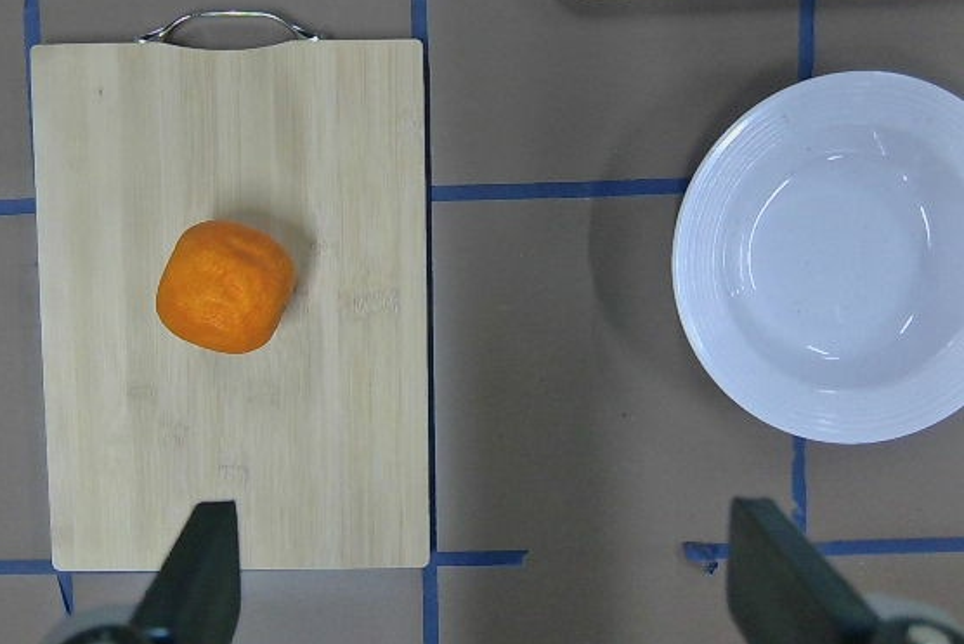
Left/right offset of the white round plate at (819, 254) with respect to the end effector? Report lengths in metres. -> Looks like 0.239 m right.
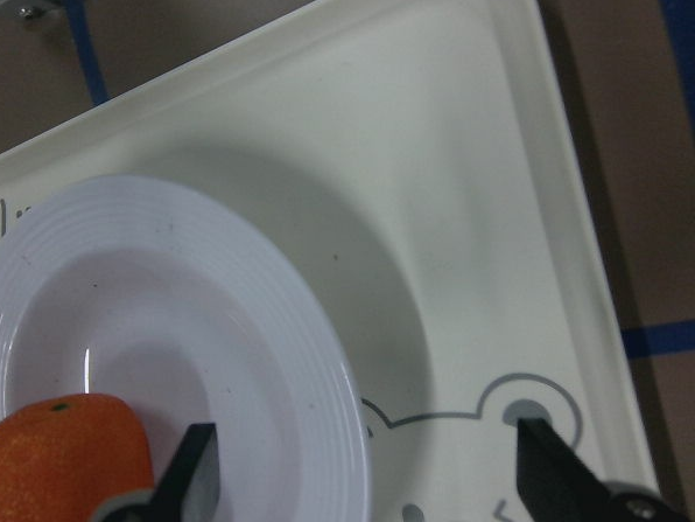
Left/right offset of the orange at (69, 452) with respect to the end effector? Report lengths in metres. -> Looks like 0.112 m left.
